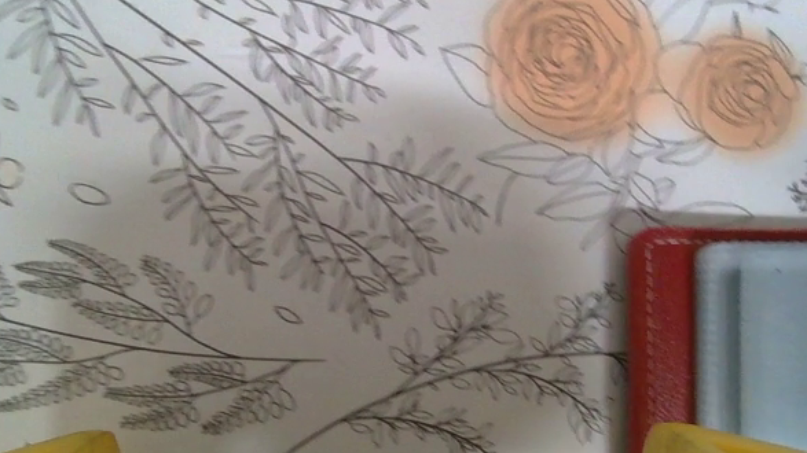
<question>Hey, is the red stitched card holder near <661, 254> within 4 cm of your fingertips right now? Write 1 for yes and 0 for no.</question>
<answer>0</answer>
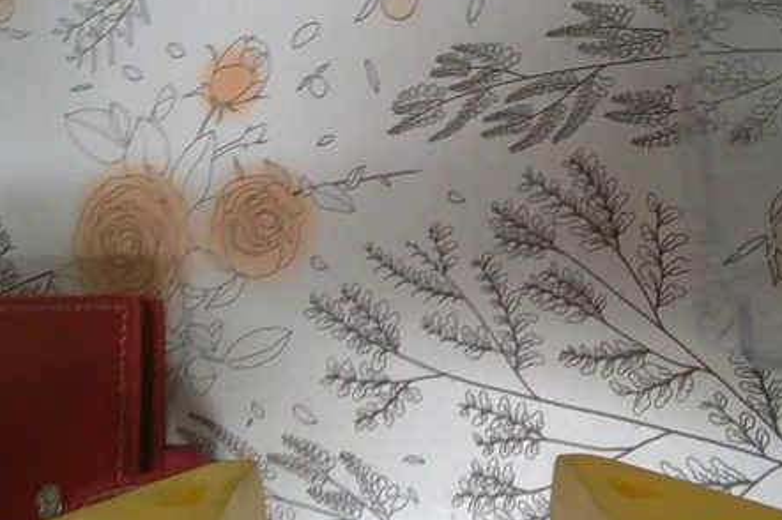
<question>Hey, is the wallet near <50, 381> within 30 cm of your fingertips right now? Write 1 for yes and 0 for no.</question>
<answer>1</answer>
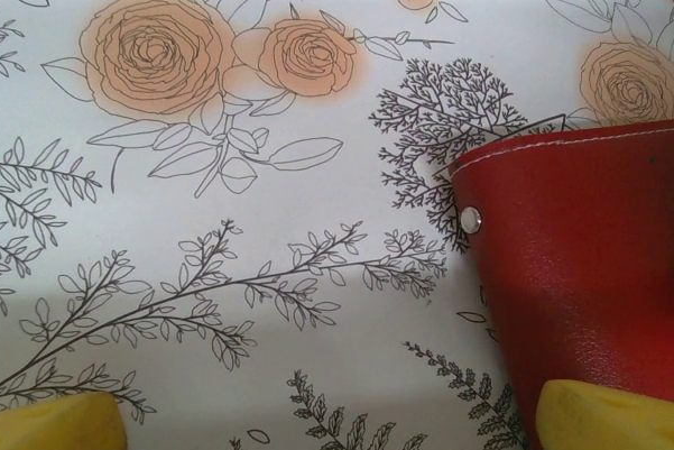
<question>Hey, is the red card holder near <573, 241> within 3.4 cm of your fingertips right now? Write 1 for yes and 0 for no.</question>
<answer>0</answer>
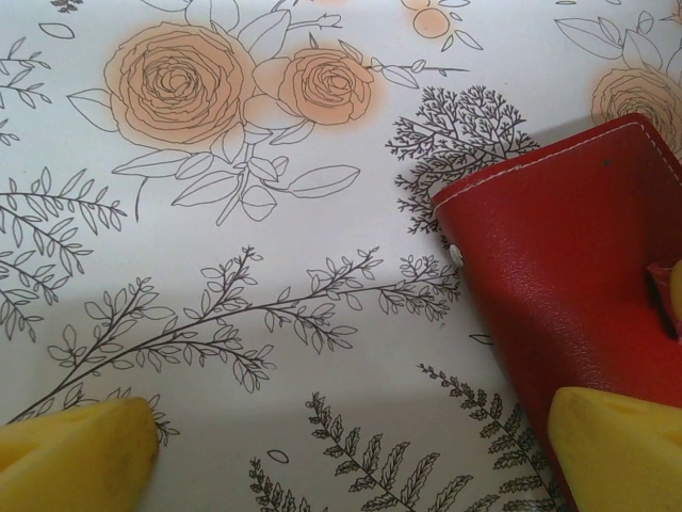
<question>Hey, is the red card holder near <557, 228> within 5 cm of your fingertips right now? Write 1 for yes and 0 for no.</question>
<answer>0</answer>
